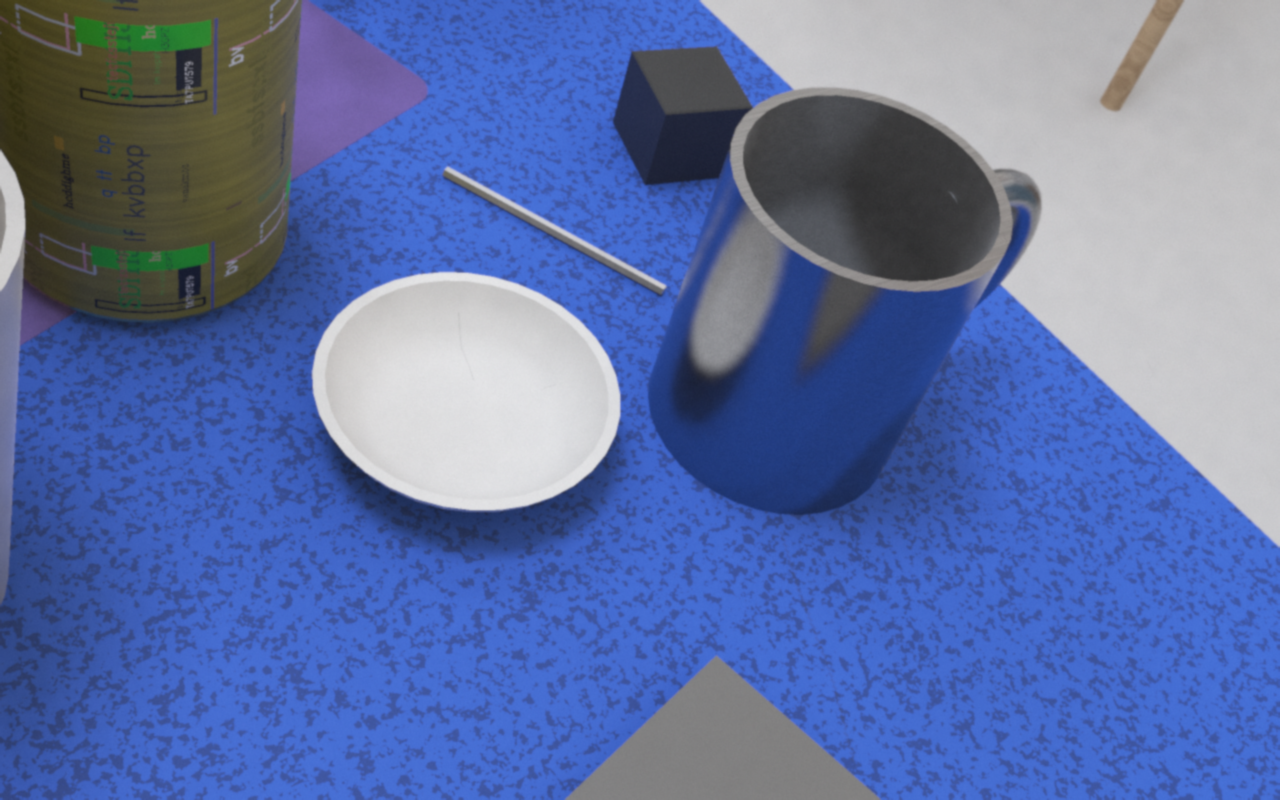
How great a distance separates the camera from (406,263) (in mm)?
426

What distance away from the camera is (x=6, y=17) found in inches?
12.71

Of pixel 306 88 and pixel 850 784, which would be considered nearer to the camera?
pixel 850 784

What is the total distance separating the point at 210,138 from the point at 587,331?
107mm

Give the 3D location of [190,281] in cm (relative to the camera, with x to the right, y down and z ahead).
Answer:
(-11.2, -3.0, 38.1)

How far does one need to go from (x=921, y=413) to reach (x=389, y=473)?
0.511 feet

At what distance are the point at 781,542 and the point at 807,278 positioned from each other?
0.084 m

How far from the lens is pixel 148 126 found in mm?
339

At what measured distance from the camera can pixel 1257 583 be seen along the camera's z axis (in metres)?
0.419

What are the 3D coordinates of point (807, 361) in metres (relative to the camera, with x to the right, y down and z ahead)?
(0.039, -0.009, 0.354)

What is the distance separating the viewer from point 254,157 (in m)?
0.365

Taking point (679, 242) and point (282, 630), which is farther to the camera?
point (679, 242)

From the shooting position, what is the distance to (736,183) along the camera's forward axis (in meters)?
0.346

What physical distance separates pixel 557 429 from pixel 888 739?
0.113m

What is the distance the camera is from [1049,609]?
397 millimetres

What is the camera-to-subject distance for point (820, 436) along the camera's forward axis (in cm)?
37.3

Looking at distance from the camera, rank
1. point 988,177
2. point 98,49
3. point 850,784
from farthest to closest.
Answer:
point 988,177, point 850,784, point 98,49
